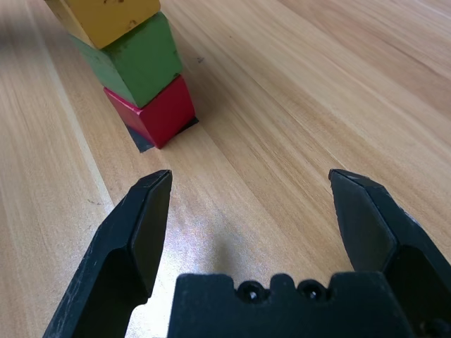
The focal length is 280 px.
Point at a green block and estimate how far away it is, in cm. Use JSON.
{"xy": [137, 66], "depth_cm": 15.2}
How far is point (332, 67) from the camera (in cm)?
21.8
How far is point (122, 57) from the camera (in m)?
0.143
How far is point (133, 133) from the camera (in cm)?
20.9
